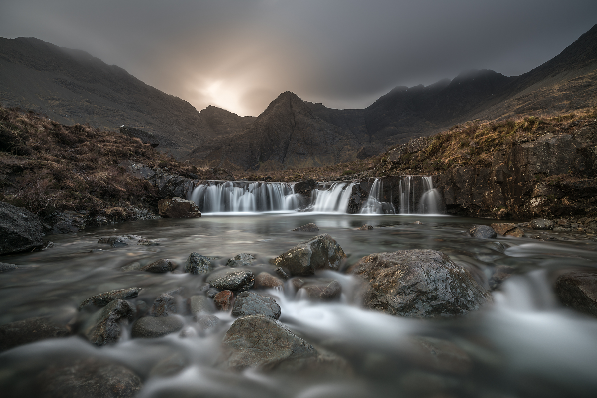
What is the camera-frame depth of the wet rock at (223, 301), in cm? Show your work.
Edge pixels: (213, 299), (234, 299)
Physical span parallel to the image plane ~ 26.9 cm
Span in pixels = 234 - 213 = 21 px
Focal length ~ 220 px
Depth = focal length * physical span / span in pixels = 220 * 26.9 / 21 = 281.8 cm
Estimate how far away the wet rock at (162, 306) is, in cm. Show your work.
Edge pixels: (150, 310), (177, 310)
Physical span parallel to the image plane ~ 33.0 cm
Span in pixels = 177 - 150 = 27 px
Depth = focal length * physical span / span in pixels = 220 * 33.0 / 27 = 268.9 cm
